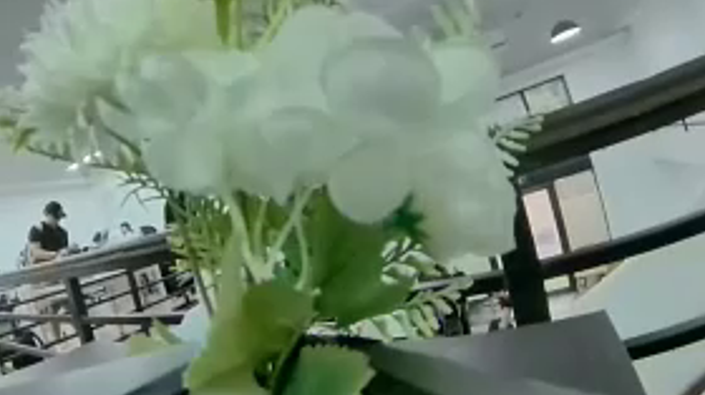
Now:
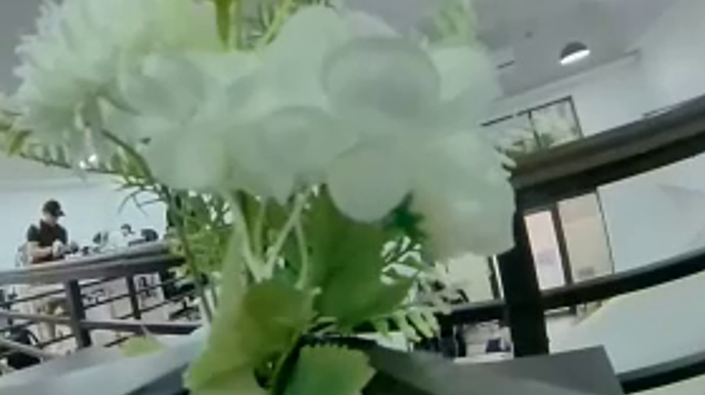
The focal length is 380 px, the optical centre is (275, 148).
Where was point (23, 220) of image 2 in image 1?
[24, 222]
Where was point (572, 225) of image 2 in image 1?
[569, 202]
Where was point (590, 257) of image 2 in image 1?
[588, 232]
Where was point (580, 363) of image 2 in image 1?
[583, 332]
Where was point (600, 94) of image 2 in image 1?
[592, 71]
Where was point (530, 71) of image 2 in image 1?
[521, 51]
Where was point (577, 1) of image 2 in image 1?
out of view
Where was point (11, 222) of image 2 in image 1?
[10, 227]
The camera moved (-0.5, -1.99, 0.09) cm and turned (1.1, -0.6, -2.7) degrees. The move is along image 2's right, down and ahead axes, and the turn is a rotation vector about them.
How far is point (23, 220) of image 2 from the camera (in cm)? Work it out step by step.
Same point in image 1: (24, 222)
Lens distortion: too large to triangulate
Estimated depth: about 609.2 cm
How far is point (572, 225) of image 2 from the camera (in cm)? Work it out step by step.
Same point in image 1: (569, 202)
Lens distortion: too large to triangulate
Estimated depth: about 623.8 cm
